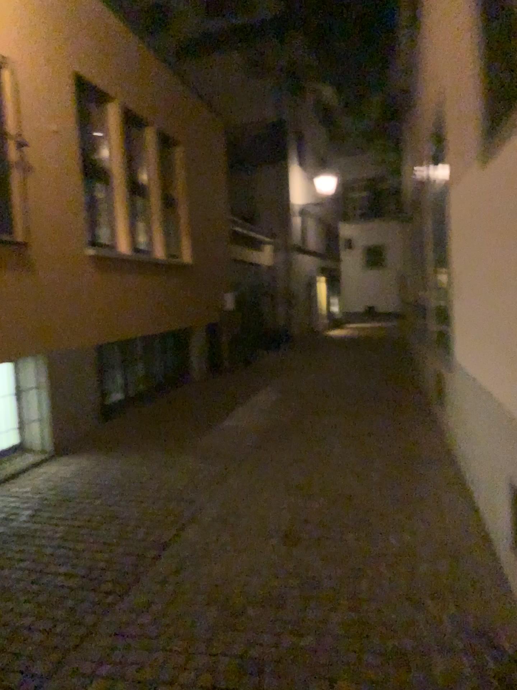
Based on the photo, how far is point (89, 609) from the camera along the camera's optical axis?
2.95 m

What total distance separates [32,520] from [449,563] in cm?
279

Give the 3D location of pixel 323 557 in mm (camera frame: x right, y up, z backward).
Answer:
(376, -1260, -3318)

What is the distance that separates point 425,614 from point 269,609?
2.40ft

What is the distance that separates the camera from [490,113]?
3.14 meters

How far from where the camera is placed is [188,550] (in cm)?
357

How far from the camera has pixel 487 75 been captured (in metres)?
3.12

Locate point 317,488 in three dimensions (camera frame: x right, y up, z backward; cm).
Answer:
(47, -117, -450)

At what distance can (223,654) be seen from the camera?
2498 millimetres

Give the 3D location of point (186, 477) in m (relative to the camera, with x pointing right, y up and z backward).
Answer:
(-0.61, -1.19, -4.96)

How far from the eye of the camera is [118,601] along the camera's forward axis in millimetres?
3021

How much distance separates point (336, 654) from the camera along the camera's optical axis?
2.42m

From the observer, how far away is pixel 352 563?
3.22 meters

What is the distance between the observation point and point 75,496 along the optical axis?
454 centimetres
